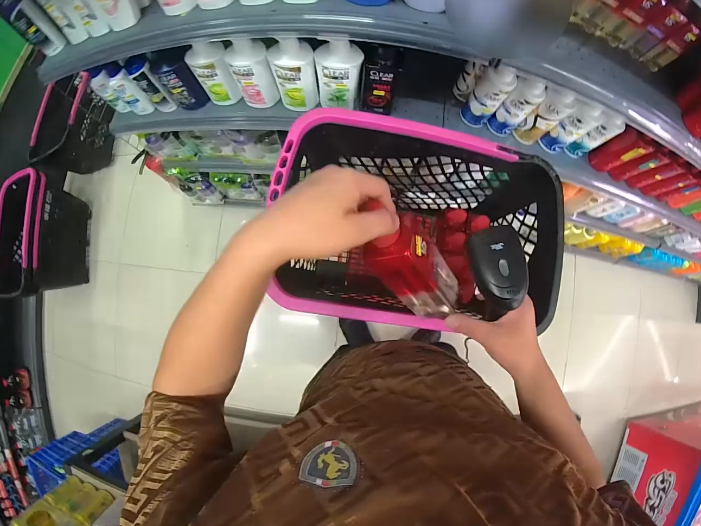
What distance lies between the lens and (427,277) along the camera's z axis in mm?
383

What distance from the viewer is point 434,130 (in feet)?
1.93

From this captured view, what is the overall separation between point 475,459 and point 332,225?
233 mm

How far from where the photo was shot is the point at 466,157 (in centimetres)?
64.8

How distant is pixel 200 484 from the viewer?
183 mm

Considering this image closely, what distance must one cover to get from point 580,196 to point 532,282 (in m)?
0.54

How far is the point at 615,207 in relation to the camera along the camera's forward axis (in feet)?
2.93

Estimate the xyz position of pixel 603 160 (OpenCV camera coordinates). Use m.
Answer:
(0.645, -0.285, 0.653)

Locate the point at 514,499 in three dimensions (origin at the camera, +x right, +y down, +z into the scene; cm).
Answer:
(11.5, 17.3, 17.6)

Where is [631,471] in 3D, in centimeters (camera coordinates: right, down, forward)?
(159.6, 120.0, 111.2)

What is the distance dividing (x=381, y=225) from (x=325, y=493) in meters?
0.23

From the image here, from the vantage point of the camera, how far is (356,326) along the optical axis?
4.504 feet

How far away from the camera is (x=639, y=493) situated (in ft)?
3.17

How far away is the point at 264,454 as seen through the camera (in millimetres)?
228

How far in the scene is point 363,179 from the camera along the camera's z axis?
310 millimetres
